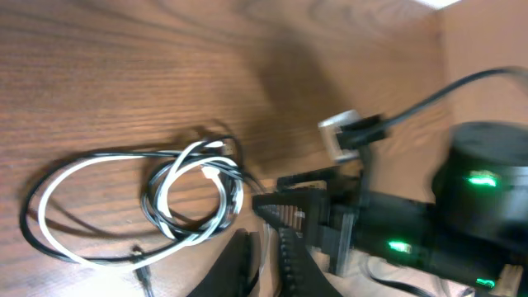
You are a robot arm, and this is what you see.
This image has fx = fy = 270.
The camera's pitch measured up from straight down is 37°.
